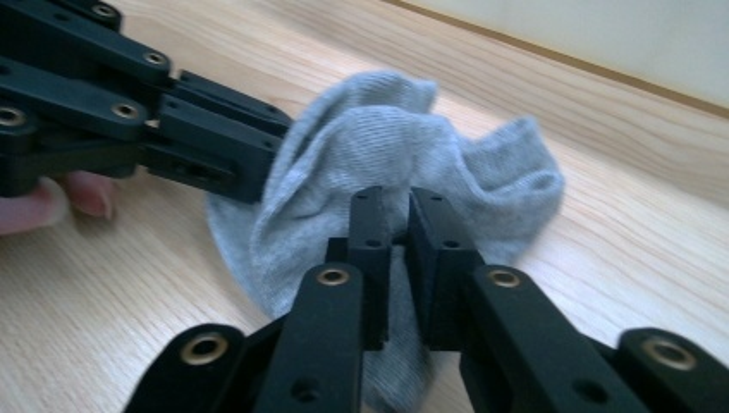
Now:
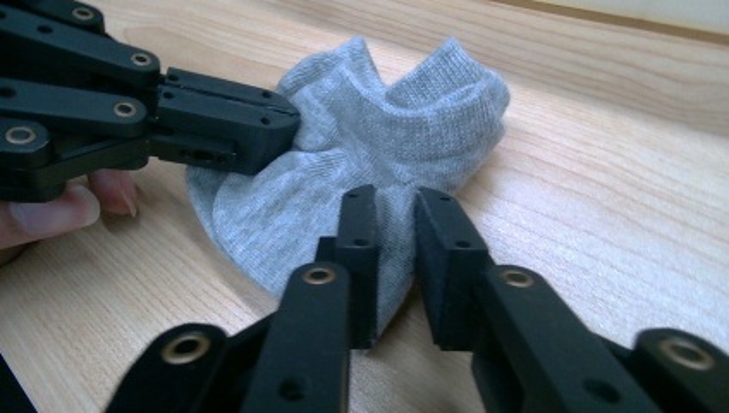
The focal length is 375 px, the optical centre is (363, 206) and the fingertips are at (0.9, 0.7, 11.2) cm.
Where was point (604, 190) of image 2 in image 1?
[600, 241]
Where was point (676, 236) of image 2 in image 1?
[666, 294]
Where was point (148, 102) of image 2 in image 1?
[150, 108]
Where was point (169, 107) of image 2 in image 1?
[172, 115]
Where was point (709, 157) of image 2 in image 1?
[694, 218]
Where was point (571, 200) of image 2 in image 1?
[568, 248]
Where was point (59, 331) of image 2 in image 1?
[16, 347]
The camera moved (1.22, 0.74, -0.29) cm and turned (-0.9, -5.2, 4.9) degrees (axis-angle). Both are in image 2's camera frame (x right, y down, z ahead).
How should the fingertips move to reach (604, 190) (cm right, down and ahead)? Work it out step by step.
Same point in image 1: (600, 241)
Lens distortion: small
Corrected for the turn = (600, 241) rotated by (0.9, 5.2, -4.9) degrees = (652, 214)
Disparity in x = 652 - 604 = 48 px
Pixels from centre = 652 - 363 = 289 px
Depth = (focal length * move right - pixels from centre * move ahead) / disparity = (375 * 1.22 - 289 * (-0.29)) / 48 = (457.5 - (-83.81)) / 48 = 541.31 / 48 = 11.3 cm
Right of the camera = (x - centre x) * depth / focal length = (604 - 363) * 11.3 / 375 = 7.3 cm
Down from the camera = (y - centre y) * depth / focal length = (190 - 206) * 11.3 / 375 = -0.5 cm
Offset = (right, down, depth) - fingertips = (7.3, -0.5, 11.3) - (0.9, 0.7, 11.2) = (6.4, -1.2, 0.1) cm
If I closed now, would that point be between the fingertips? no
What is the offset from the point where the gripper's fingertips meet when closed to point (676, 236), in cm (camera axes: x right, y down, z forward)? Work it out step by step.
Same point in image 1: (666, 294)
Lens distortion: small
Corrected for the turn = (666, 294) rotated by (0.9, 5.2, -4.9) degrees = (733, 265)
Disparity in x = 733 - 676 = 57 px
Pixels from centre = 733 - 363 = 370 px
Depth = (focal length * move right - pixels from centre * move ahead) / disparity = (375 * 1.22 - 370 * (-0.29)) / 57 = (457.5 - (-107.3)) / 57 = 564.8 / 57 = 9.9 cm
Right of the camera = (x - centre x) * depth / focal length = (676 - 363) * 9.9 / 375 = 8.3 cm
Down from the camera = (y - centre y) * depth / focal length = (236 - 206) * 9.9 / 375 = 0.8 cm
Offset = (right, down, depth) - fingertips = (8.3, 0.8, 9.9) - (0.9, 0.7, 11.2) = (7.4, 0.1, -1.3) cm
If I closed now, would that point be between the fingertips? no
